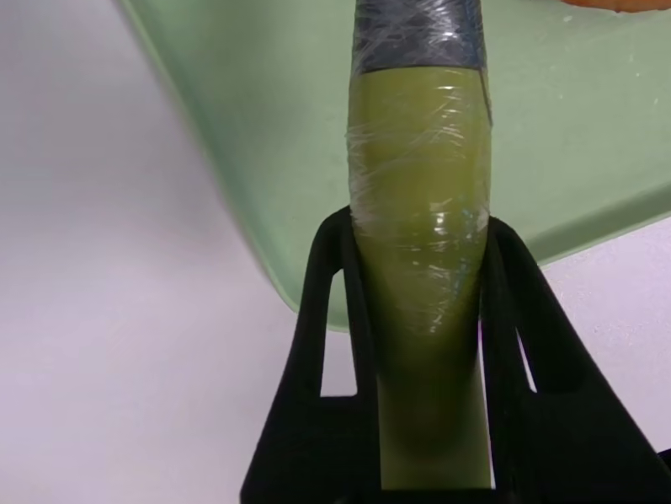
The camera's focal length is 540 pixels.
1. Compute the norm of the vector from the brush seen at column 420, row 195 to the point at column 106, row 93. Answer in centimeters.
15.4 centimeters.
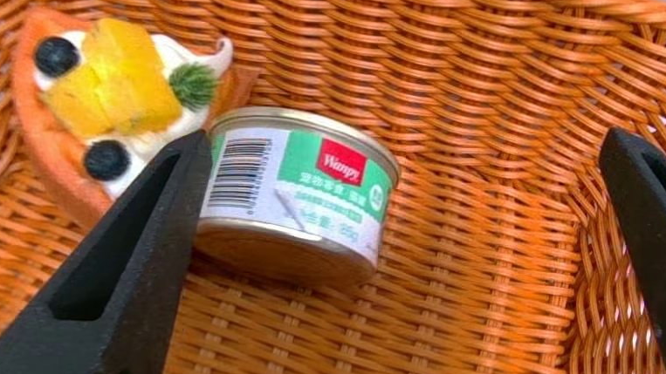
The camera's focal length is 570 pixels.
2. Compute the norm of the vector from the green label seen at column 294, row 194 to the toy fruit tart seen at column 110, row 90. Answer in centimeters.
6.6 centimeters.
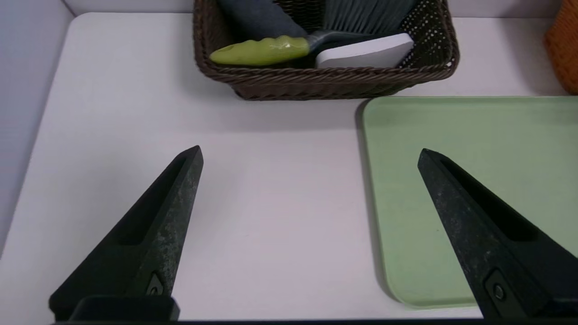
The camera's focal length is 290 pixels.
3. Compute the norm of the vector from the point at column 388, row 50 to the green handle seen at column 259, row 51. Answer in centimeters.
16.1 centimeters.
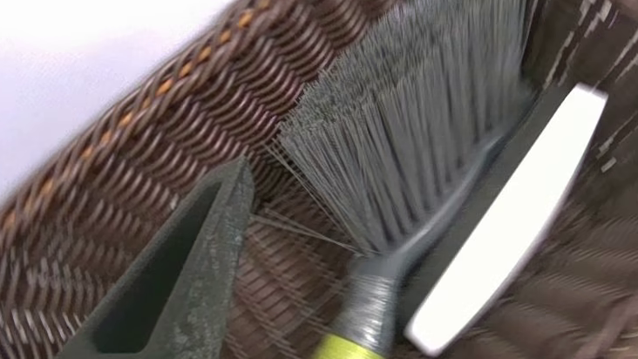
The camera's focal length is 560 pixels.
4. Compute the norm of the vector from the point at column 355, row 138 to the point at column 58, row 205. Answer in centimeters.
12.2 centimeters.
